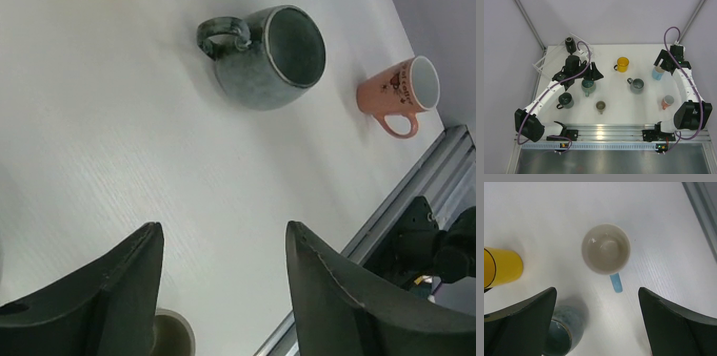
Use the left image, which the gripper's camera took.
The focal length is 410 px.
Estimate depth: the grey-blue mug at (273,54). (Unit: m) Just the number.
0.38
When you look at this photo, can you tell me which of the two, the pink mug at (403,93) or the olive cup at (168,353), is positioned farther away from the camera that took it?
pink mug
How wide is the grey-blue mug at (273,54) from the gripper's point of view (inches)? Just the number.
4
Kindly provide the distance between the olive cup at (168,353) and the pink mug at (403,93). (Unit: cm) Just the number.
40
